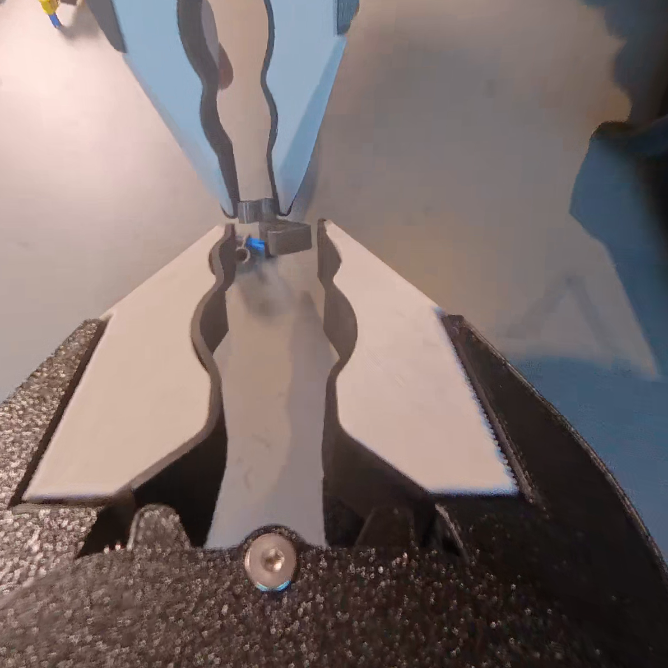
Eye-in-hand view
Estimate the distance between the camera and the surface at column 584, row 91. Measure in cm. Use a full sentence. -> Looking through the camera, the surface at column 584, row 91 is about 21 centimeters away.
How far apart, point to point, are the surface at column 546, row 191 and the surface at column 77, row 93? Measure in cm. Use a full sentence. -> The distance separating the surface at column 546, row 191 and the surface at column 77, row 93 is roughly 23 centimeters.
Please tell me the depth of the surface at column 356, row 77 as seen from the camera. Measure in cm. Use a full sentence. -> The image puts the surface at column 356, row 77 at a depth of 21 centimeters.
At what distance from the camera does the surface at column 8, row 426 appear? Measure in cm. Use a full sentence. -> The surface at column 8, row 426 sits 7 centimeters from the camera.
